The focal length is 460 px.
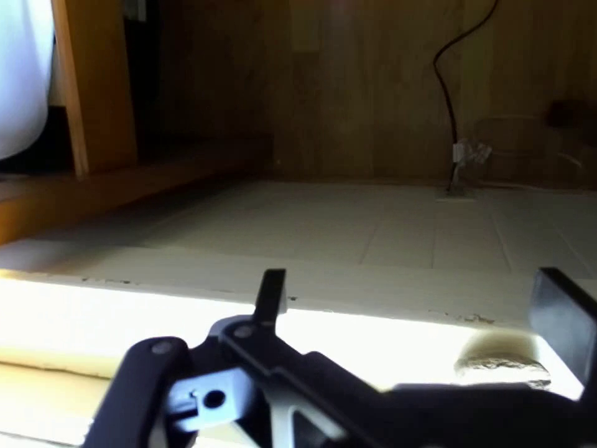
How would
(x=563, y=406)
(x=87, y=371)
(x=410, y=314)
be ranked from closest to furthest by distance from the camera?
(x=563, y=406) → (x=410, y=314) → (x=87, y=371)

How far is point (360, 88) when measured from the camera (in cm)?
102.8

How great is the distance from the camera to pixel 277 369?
92 millimetres

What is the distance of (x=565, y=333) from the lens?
13.3cm

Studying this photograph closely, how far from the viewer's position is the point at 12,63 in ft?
1.615

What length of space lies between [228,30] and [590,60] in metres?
0.780

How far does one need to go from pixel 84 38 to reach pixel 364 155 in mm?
672

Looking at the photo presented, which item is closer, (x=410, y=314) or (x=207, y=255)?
(x=410, y=314)

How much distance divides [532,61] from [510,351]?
0.833 metres

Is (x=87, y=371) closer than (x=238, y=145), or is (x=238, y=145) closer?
(x=87, y=371)

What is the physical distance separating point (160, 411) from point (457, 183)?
38.50 inches

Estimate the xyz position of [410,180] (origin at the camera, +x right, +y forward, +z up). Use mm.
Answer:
(259, 1044, 100)

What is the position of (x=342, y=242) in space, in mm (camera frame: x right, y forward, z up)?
(57, 575, -23)

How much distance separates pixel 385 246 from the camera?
1.850ft

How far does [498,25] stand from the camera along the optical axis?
91.6 centimetres

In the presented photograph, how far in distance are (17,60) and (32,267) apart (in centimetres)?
23.0

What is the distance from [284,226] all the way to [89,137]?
0.271 meters

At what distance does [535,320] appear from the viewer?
153 mm

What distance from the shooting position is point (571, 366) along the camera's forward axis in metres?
0.130

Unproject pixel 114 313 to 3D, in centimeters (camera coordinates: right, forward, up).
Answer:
(-14.7, 37.5, -7.1)

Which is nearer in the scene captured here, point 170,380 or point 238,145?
point 170,380

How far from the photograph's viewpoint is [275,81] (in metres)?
1.078

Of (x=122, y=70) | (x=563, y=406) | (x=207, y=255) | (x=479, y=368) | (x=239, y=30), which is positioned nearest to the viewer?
(x=563, y=406)
